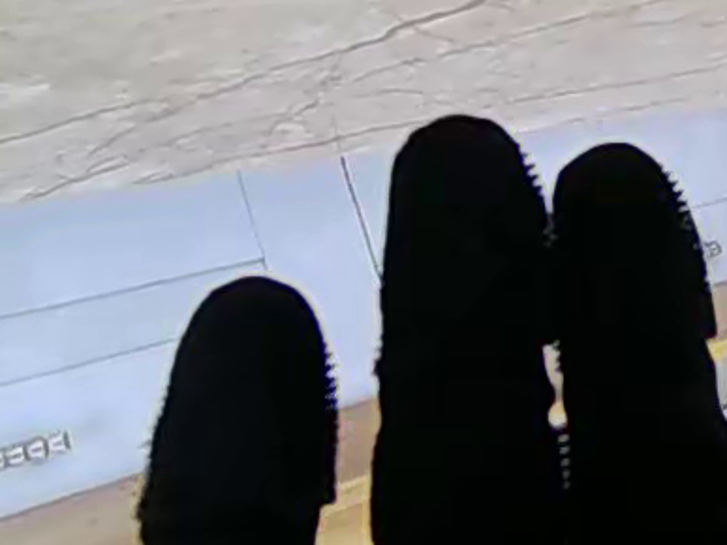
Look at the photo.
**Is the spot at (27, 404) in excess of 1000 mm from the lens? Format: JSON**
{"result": false}

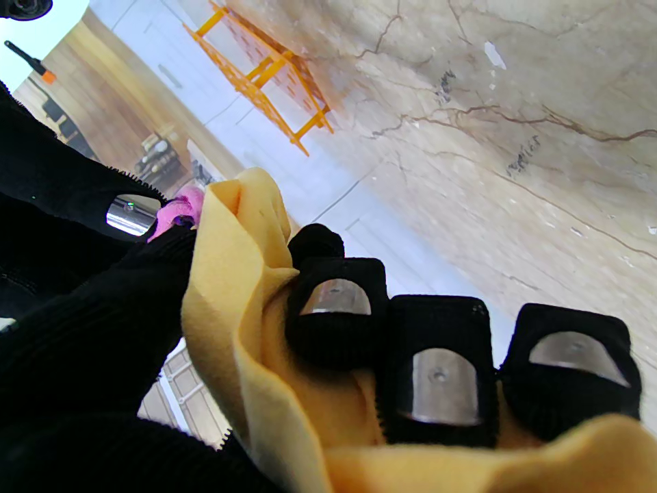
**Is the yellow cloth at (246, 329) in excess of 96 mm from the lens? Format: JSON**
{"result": false}

